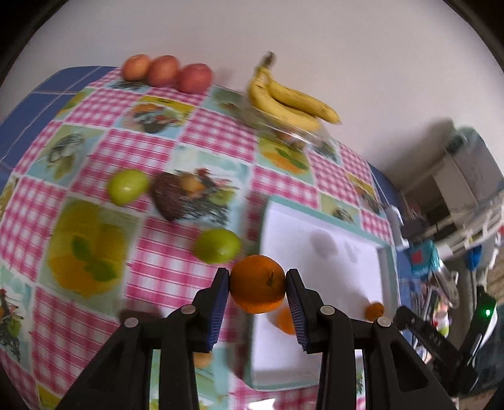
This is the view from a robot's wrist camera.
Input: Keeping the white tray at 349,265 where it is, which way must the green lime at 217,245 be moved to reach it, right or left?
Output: Right
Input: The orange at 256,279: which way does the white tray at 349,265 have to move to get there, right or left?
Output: Left
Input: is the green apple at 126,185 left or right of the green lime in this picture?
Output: Left
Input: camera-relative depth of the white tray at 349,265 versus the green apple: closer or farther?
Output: Farther
